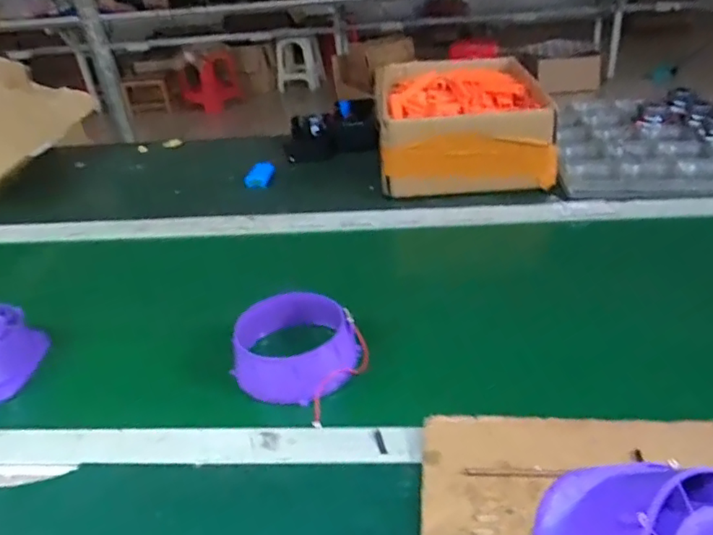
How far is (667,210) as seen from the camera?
0.834 m

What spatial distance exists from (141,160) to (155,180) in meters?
0.089

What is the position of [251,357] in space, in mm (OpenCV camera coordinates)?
(-103, 88, 562)

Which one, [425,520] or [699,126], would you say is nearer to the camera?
[425,520]

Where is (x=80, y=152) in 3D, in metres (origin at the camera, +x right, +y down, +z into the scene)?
(-0.572, -0.238, 1.200)

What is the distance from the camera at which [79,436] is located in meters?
0.529

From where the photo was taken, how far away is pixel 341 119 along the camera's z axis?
3.893 feet

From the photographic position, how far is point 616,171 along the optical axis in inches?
35.52

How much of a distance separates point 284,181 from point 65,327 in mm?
443

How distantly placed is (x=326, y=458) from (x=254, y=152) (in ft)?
2.721

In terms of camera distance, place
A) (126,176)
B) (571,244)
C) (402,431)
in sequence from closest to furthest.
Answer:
(402,431), (571,244), (126,176)

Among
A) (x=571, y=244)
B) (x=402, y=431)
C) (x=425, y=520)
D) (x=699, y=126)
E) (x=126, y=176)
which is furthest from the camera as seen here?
(x=126, y=176)

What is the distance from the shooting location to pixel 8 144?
1.082m

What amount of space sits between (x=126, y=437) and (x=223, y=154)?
77.7cm

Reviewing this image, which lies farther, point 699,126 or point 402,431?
point 699,126

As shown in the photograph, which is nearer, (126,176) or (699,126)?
(699,126)

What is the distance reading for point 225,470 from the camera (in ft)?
1.592

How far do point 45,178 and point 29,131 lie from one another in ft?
0.336

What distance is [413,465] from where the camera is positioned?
463mm

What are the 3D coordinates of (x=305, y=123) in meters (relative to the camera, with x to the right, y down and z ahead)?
(-0.101, -0.290, 1.151)

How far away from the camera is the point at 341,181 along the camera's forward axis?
1.001m

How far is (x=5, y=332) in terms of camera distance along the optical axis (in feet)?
2.059
